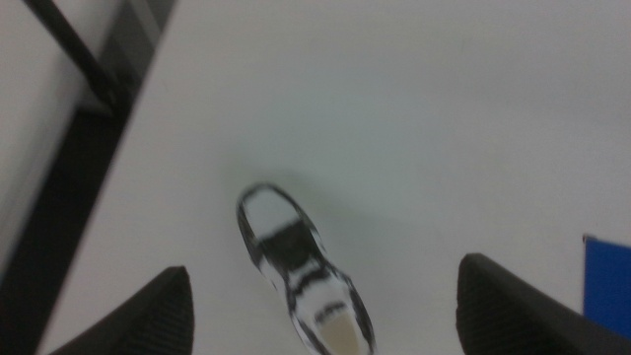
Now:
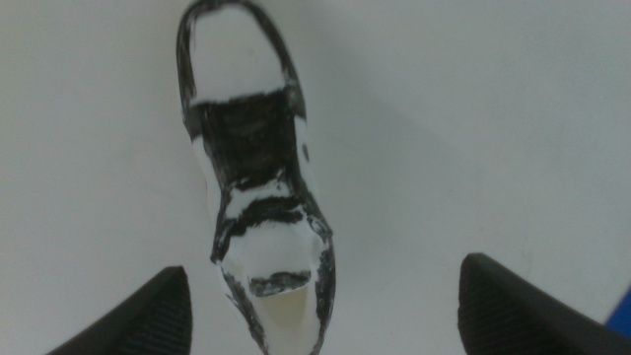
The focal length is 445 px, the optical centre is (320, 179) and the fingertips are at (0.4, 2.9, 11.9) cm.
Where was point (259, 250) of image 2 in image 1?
[313, 299]
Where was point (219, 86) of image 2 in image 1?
[266, 227]
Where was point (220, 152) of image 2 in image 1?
[276, 258]
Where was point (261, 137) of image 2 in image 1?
[296, 242]
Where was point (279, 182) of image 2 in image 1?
[311, 259]
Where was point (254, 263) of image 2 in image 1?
[313, 308]
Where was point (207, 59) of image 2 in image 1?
[257, 218]
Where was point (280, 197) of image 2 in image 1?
[315, 266]
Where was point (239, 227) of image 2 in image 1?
[298, 290]
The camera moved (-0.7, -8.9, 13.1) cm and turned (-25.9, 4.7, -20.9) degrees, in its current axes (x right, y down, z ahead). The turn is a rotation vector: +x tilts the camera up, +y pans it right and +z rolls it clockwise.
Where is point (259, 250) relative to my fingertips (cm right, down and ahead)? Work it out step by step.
In image 1: (313, 299)
Lens distortion: small
Corrected for the turn = (313, 299) rotated by (25.9, -4.7, 20.9) degrees = (272, 81)
Disparity in y = 81 − 250 = -169 px
Pixels from centre = 81 − 179 = -98 px
Depth = (focal length × move down − pixels from centre × move ahead) ÷ disparity = (445 × (-8.9) − (-98) × 13.1) ÷ (-169) = (-3960.5 − (-1283.8)) ÷ (-169) = -2676.7 ÷ (-169) = 15.8 cm
Right of the camera = (x − centre x) × depth ÷ focal length = (259 − 320) × 15.8 ÷ 445 = -2.2 cm
Down from the camera = (y − centre y) × depth ÷ focal length = (250 − 179) × 15.8 ÷ 445 = 2.5 cm
Offset = (right, down, depth) − fingertips = (-2.2, 2.5, 15.8) − (0.4, 2.9, 11.9) = (-2.6, -0.4, 3.9) cm
Would the fingertips close on that exact spot? no
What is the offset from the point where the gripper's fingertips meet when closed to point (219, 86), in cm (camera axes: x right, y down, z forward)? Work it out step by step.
In image 1: (266, 227)
Lens distortion: small
Corrected for the turn = (266, 227) rotated by (25.9, -4.7, 20.9) degrees = (248, -9)
Disparity in y = -9 − 86 = -95 px
Pixels from centre = -9 − 179 = -188 px
Depth = (focal length × move down − pixels from centre × move ahead) ÷ disparity = (445 × (-8.9) − (-188) × 13.1) ÷ (-95) = (-3960.5 − (-2462.8)) ÷ (-95) = -1497.7 ÷ (-95) = 15.8 cm
Right of the camera = (x − centre x) × depth ÷ focal length = (219 − 320) × 15.8 ÷ 445 = -3.6 cm
Down from the camera = (y − centre y) × depth ÷ focal length = (86 − 179) × 15.8 ÷ 445 = -3.3 cm
Offset = (right, down, depth) − fingertips = (-3.6, -3.3, 15.8) − (0.4, 2.9, 11.9) = (-4.0, -6.2, 3.9) cm
Would the fingertips close on that exact spot? no
